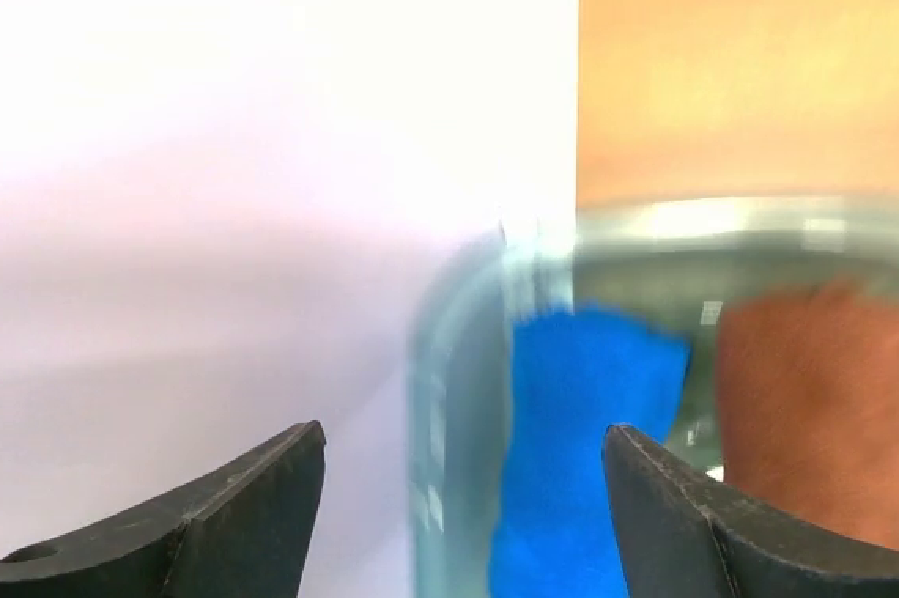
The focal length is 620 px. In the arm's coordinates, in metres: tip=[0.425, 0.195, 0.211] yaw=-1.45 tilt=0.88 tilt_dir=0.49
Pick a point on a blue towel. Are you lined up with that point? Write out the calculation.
Blue towel: at (573, 461)
Going straight down, the gripper lands at: (609, 374)
Error right in the picture ≈ -0.016 m
Error up in the picture ≈ -0.043 m
Picture right, in the arm's axes = (cos(yaw), sin(yaw)) = (cos(-1.45), sin(-1.45)) = (0.121, -0.993)
Picture up, in the arm's axes = (-sin(yaw), cos(yaw)) = (0.993, 0.121)
Move = error right · picture right + error up · picture up = -0.016 · (0.121, -0.993) + (-0.043) · (0.993, 0.121) = (-0.045, 0.011) m
Goal = tip + move = (0.425, 0.195) + (-0.045, 0.011) = (0.380, 0.206) m
Distance to move = √((-0.045)² + 0.011²) = 0.046 m
Lined up (within 0.02 m)? 0.046 ≥ 0.02, so no
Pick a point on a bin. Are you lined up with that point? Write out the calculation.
Bin: at (452, 501)
Going straight down, the gripper lands at: (609, 374)
Error right in the picture ≈ -0.071 m
Error up in the picture ≈ -0.063 m
Picture right, in the arm's axes = (cos(yaw), sin(yaw)) = (cos(-1.45), sin(-1.45)) = (0.121, -0.993)
Picture up, in the arm's axes = (-sin(yaw), cos(yaw)) = (0.993, 0.121)
Move = error right · picture right + error up · picture up = -0.071 · (0.121, -0.993) + (-0.063) · (0.993, 0.121) = (-0.071, 0.063) m
Goal = tip + move = (0.425, 0.195) + (-0.071, 0.063) = (0.354, 0.258) m
Distance to move = √((-0.071)² + 0.063²) = 0.095 m
Lined up (within 0.02 m)? 0.095 ≥ 0.02, so no
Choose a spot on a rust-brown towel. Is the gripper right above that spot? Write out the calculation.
Rust-brown towel: at (821, 414)
Going straight down, the gripper lands at: (609, 374)
Error right in the picture ≈ 0.089 m
Error up in the picture ≈ -0.010 m
Picture right, in the arm's axes = (cos(yaw), sin(yaw)) = (cos(-1.45), sin(-1.45)) = (0.121, -0.993)
Picture up, in the arm's axes = (-sin(yaw), cos(yaw)) = (0.993, 0.121)
Move = error right · picture right + error up · picture up = 0.089 · (0.121, -0.993) + (-0.010) · (0.993, 0.121) = (0.001, -0.090) m
Goal = tip + move = (0.425, 0.195) + (0.001, -0.090) = (0.426, 0.105) m
Distance to move = √(0.001² + (-0.090)²) = 0.090 m
Lined up (within 0.02 m)? 0.090 ≥ 0.02, so no
